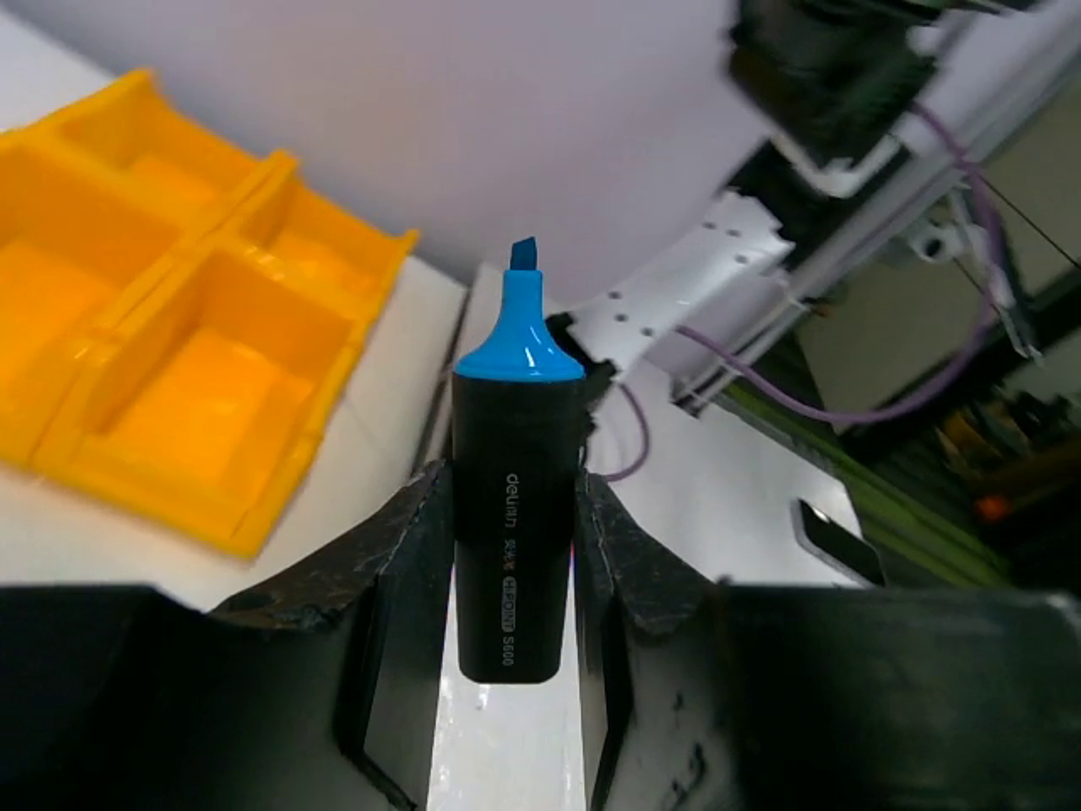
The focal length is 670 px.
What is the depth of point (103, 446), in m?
0.342
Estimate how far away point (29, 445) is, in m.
0.331
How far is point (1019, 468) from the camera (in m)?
3.671
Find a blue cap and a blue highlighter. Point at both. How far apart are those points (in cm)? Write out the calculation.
Blue cap: pixel (519, 353), depth ≈ 13.0 cm
Blue highlighter: pixel (519, 406), depth ≈ 12.9 cm
Offset across the image ≈ 1.0 cm
Depth offset = 13.0 - 12.9 = 0.1 cm
Distance = √(offset across the image² + depth offset²) = √(1.0² + 0.1²) = 1.0 cm
